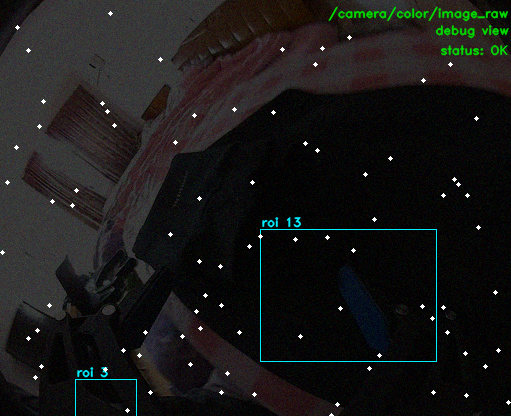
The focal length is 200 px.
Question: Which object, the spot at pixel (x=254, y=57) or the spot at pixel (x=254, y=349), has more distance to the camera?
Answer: That's the spot at pixel (x=254, y=57).

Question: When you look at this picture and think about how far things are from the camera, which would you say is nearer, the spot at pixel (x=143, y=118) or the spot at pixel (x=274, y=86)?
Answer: The spot at pixel (x=274, y=86) is nearer.

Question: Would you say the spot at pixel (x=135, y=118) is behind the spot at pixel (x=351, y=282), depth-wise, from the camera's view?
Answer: Yes

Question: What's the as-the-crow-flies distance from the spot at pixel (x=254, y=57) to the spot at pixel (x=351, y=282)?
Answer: It's about 1.252 m.

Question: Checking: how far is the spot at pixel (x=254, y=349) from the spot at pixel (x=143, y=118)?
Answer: Looks like 4.124 m.

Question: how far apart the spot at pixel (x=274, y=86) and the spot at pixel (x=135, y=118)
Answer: Roughly 4.152 m.

